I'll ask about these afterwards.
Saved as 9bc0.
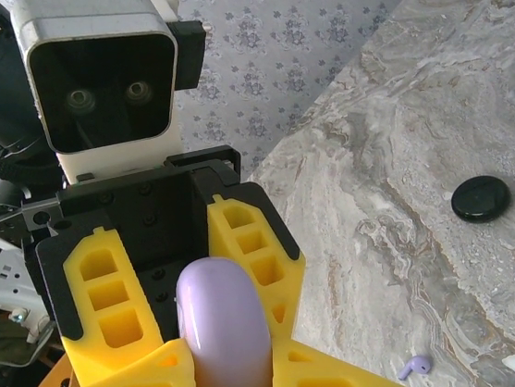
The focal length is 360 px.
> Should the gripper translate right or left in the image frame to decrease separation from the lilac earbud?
right
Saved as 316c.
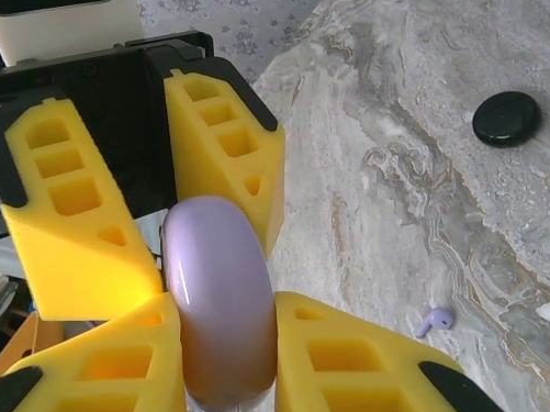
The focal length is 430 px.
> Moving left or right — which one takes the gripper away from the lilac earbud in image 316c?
left
